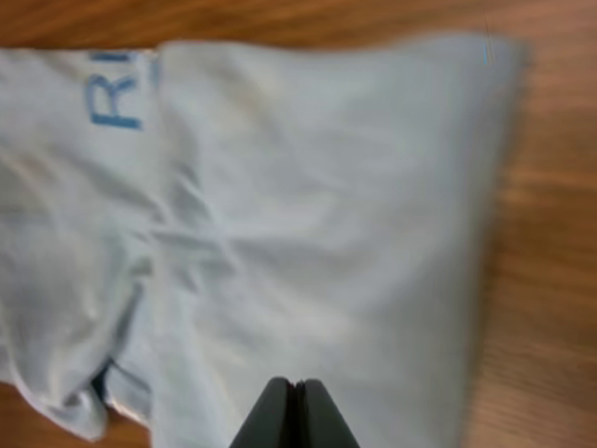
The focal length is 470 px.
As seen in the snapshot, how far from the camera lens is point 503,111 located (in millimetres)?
176

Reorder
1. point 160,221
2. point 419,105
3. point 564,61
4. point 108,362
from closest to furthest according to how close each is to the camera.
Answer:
point 564,61
point 419,105
point 160,221
point 108,362

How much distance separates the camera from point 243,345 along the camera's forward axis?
0.773 feet

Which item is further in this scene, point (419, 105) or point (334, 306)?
point (334, 306)

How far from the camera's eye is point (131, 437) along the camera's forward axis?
30.1 centimetres

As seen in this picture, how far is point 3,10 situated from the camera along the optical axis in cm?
28.2

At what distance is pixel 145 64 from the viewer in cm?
23.9

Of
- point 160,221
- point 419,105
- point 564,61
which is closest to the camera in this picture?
point 564,61

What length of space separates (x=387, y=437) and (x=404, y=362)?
1.47 inches

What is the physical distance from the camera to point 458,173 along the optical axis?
186 mm

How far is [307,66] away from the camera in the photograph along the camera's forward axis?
0.203 metres

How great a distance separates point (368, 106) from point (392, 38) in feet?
0.091

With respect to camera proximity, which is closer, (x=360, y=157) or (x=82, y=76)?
(x=360, y=157)

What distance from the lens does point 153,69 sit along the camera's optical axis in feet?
0.776

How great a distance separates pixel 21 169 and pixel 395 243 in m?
0.247

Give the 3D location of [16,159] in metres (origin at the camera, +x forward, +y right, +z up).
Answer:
(0.301, -0.182, 0.042)

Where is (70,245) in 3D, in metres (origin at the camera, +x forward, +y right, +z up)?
(0.293, -0.143, -0.013)

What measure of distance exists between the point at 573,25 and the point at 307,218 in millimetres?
122

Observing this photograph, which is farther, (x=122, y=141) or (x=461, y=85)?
(x=122, y=141)

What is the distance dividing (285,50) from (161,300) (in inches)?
5.68

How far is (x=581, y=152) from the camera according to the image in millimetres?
167

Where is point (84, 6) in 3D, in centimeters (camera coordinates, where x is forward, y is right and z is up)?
(25.4, -11.6, 11.8)

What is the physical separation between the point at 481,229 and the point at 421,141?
4.2 cm
